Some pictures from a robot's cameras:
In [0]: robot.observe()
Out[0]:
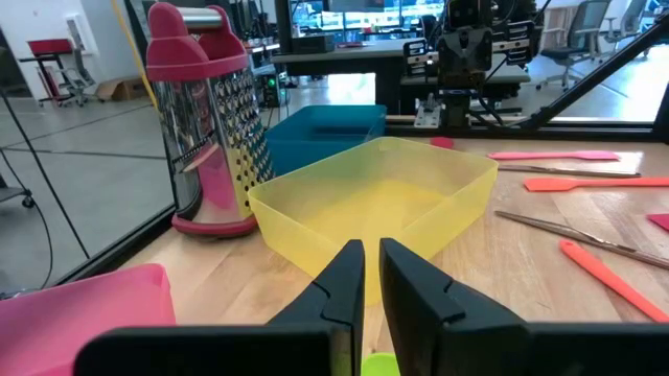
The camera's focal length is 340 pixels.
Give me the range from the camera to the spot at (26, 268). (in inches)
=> ~72.6 in
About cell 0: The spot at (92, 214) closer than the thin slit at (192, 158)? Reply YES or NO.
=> NO
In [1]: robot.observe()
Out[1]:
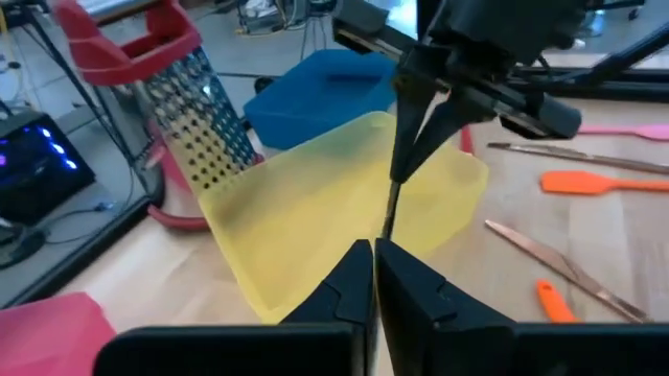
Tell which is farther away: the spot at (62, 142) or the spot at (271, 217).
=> the spot at (62, 142)
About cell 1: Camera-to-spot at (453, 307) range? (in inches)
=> ~2.5 in
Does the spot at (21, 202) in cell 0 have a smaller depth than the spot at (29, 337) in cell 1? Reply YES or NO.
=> NO
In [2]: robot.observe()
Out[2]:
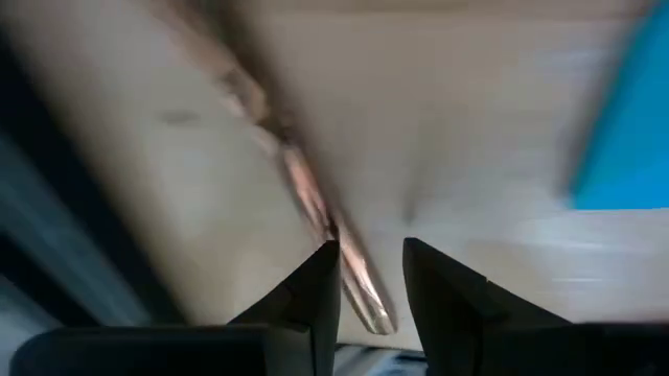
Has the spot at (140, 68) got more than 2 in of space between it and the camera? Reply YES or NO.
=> YES
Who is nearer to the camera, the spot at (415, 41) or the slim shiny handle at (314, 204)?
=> the spot at (415, 41)
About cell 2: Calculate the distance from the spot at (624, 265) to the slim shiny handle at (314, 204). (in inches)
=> ~3.9 in
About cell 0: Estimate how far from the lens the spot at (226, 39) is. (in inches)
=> ~16.3 in
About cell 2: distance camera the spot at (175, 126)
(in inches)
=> ~4.0 in
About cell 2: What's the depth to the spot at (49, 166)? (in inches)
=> ~4.5 in
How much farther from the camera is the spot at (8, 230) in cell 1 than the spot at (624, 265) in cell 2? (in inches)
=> 69.3 in
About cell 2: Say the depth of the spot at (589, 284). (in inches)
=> ~4.5 in
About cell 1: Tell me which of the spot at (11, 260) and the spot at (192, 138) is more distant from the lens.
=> the spot at (11, 260)
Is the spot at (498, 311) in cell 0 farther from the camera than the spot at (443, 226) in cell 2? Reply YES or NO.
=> NO
